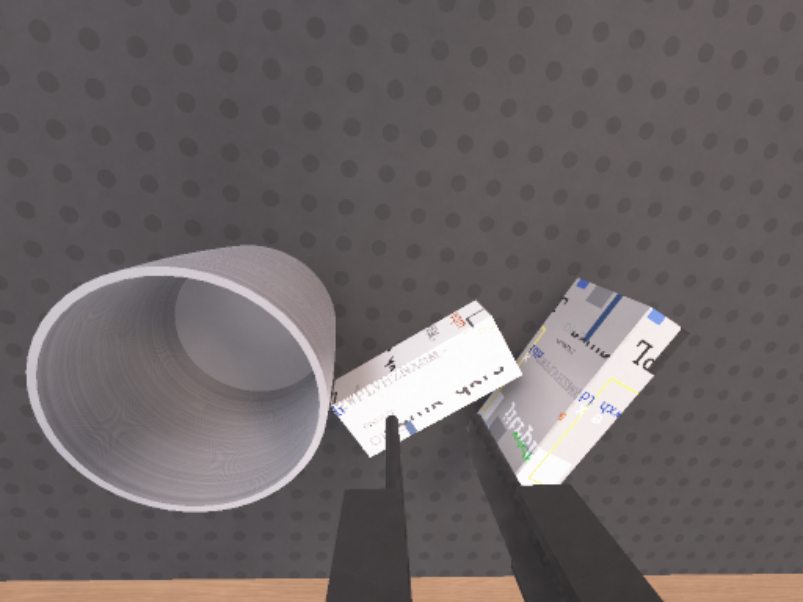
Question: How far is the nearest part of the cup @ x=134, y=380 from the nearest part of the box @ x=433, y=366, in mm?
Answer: 10 mm

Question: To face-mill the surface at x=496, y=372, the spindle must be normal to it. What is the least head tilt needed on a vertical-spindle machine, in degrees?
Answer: 0 deg

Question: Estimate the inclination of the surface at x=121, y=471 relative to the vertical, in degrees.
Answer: 1 deg

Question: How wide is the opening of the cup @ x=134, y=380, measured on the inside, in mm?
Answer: 87 mm

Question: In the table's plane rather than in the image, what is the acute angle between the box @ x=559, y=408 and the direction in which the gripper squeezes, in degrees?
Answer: 60 deg

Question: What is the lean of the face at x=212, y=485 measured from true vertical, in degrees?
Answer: 1 deg

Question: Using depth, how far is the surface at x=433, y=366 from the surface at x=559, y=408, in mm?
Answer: 61 mm

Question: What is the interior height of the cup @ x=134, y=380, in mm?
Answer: 70 mm

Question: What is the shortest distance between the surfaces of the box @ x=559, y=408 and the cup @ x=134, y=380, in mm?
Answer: 96 mm

